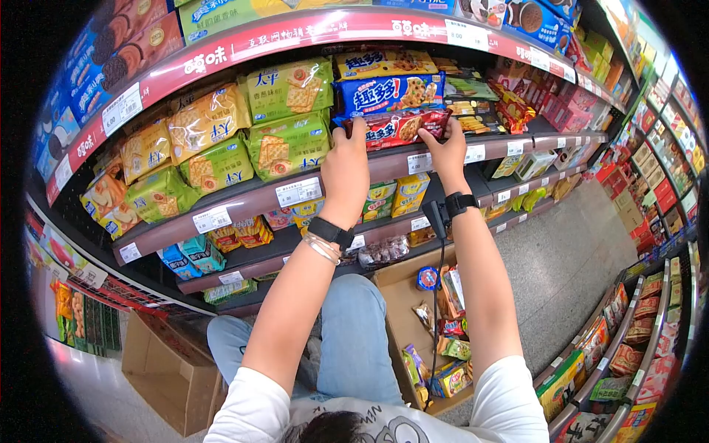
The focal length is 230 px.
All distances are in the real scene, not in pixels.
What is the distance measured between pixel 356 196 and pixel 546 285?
1.350m

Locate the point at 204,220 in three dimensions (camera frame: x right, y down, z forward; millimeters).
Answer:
(-306, -2, 340)

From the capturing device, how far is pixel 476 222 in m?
0.322

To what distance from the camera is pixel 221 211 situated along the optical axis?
0.347 meters

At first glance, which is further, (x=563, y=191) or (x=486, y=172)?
(x=563, y=191)

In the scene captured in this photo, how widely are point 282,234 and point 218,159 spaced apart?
38.0 centimetres

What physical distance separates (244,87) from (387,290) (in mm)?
966

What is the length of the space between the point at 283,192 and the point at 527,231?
1403mm

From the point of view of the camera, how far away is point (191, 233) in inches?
13.38

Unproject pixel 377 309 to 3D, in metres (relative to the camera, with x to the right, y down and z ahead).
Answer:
(0.017, 0.203, 0.500)

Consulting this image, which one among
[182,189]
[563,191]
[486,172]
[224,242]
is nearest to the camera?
[182,189]

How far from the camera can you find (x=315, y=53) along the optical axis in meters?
0.282

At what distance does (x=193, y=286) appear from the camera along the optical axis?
547 mm

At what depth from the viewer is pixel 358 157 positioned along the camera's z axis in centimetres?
30.5

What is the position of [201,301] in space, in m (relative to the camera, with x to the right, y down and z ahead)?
(-0.687, 0.324, 0.698)

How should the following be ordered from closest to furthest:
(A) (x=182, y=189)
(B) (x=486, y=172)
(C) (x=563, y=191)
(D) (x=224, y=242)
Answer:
(A) (x=182, y=189), (D) (x=224, y=242), (B) (x=486, y=172), (C) (x=563, y=191)

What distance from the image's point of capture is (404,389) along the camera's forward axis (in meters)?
0.612

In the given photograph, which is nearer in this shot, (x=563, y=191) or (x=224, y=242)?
(x=224, y=242)

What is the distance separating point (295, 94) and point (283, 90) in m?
0.021

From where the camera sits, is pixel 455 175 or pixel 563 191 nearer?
pixel 455 175

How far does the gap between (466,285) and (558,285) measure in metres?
1.275

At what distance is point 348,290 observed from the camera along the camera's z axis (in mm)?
484

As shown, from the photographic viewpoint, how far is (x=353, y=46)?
339mm
